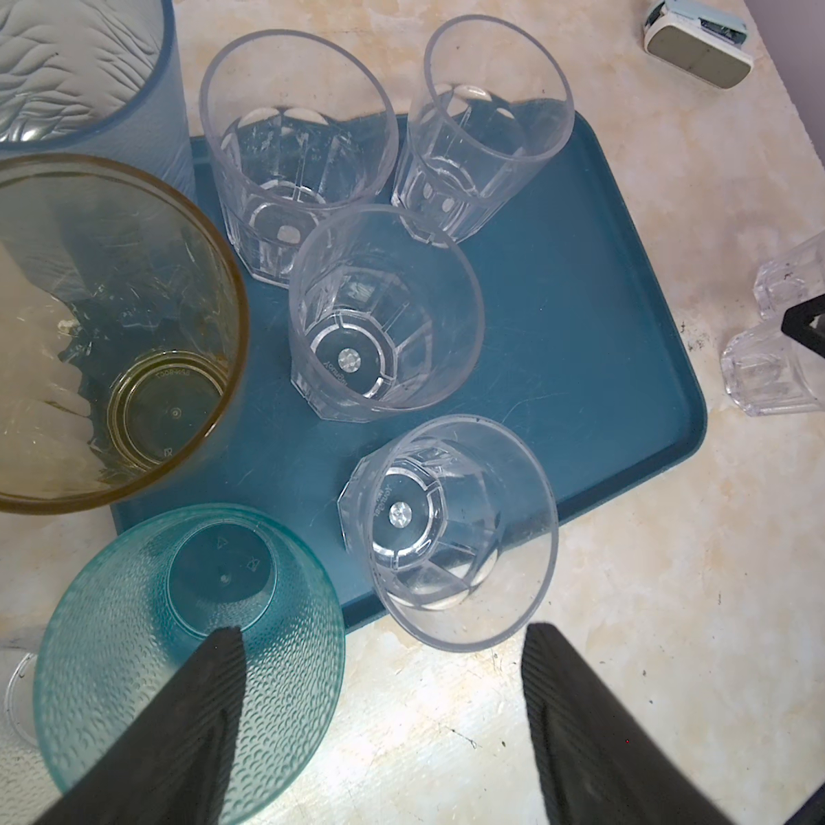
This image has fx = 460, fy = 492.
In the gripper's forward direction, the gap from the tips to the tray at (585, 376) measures 9.2 inches.
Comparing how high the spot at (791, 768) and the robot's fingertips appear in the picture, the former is lower.
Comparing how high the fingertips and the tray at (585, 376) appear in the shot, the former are lower.
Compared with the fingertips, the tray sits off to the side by 5.7 inches right.
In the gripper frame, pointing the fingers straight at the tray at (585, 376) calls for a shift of 5.7 inches right and 1.9 inches down.
